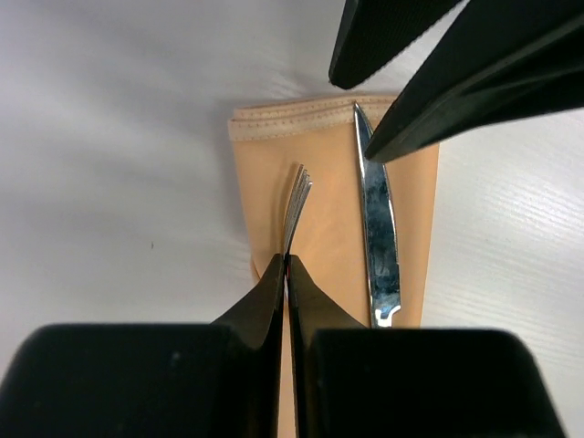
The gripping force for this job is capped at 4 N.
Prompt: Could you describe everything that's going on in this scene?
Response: A folded peach-orange cloth napkin lies on a pale surface with a shiny metal knife resting on it. Black gripper fingers at the bottom edge hold a thin silver utensil that looks like a fork seen from the side. Another pair of black fingers reaches in from the upper right, near the top of the knife.

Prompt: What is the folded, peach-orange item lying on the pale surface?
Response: A cloth napkin

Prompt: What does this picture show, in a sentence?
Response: Black gripper fingers hold a silver utensil over a folded orange napkin with a knife on it, while another pair of black fingers reaches in from the upper right.

Prompt: Give me the range from the camera to the point @ (328, 182). Measure in cm. Leave out the unit.
Response: 16.2

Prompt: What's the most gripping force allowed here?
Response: 4 N

